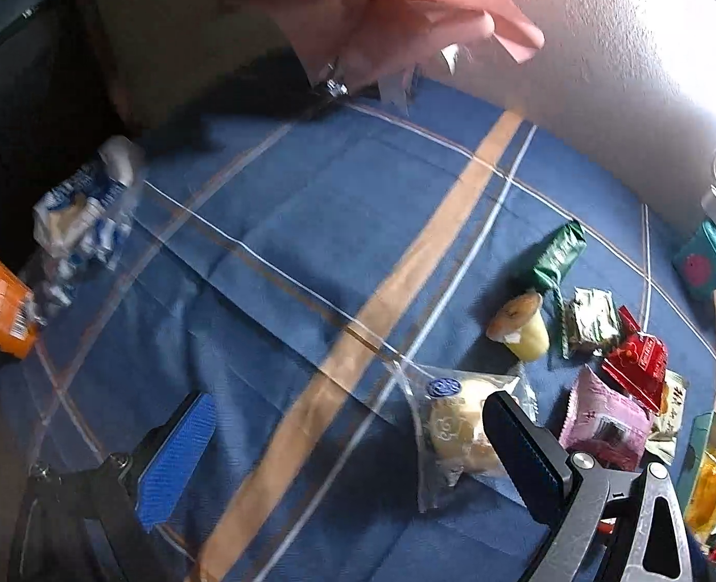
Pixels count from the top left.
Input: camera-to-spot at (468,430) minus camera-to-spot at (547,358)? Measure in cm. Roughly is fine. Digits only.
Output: -6
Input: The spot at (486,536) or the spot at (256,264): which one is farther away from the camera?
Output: spot at (256,264)
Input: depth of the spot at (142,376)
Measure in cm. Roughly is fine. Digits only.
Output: 20
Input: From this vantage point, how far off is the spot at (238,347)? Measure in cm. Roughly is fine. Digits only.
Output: 21
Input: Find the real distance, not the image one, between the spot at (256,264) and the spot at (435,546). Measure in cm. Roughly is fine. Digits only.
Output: 24
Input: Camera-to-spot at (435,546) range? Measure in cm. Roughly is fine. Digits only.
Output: 15
